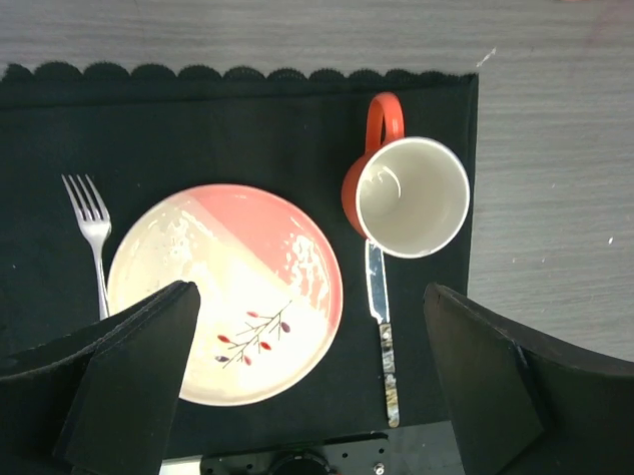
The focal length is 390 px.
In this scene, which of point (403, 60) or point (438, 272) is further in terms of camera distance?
point (438, 272)

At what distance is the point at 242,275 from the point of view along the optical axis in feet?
1.184

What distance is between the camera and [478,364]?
0.099m

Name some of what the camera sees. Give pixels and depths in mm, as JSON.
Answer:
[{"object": "plate", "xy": [226, 292], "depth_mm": 362}, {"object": "fork", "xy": [93, 232], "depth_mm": 340}, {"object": "orange mug", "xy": [409, 197], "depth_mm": 345}, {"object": "placemat", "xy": [249, 128], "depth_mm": 345}, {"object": "knife", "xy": [381, 329], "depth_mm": 392}]

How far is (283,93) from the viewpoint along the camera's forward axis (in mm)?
345

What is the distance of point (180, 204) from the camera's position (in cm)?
33.7

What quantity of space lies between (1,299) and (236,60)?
11.63 inches

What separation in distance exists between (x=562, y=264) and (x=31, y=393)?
18.59 inches

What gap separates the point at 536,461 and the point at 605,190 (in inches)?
17.12

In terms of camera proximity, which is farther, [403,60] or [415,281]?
[415,281]

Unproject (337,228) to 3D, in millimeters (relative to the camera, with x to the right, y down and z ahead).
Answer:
(19, -8, 371)

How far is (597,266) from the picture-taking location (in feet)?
1.391

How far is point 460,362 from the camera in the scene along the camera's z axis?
0.111 m

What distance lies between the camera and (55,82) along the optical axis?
321 mm

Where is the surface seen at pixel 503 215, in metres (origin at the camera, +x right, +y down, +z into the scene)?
(0.190, -0.022, 0.399)

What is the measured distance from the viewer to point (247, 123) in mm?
343

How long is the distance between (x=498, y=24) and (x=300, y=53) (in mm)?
188

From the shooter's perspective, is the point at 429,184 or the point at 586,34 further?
the point at 586,34
